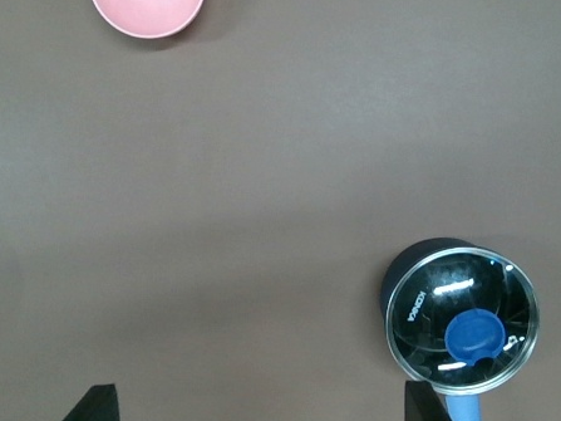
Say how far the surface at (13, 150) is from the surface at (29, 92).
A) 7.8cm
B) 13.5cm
A) 7.8cm
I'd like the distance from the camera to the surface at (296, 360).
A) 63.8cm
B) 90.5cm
A) 63.8cm
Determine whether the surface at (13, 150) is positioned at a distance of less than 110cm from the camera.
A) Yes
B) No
A) Yes
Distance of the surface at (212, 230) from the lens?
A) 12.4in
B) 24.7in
B) 24.7in
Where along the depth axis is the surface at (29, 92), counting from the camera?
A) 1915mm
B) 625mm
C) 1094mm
B) 625mm
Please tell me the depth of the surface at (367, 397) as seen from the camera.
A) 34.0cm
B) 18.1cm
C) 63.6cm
C) 63.6cm
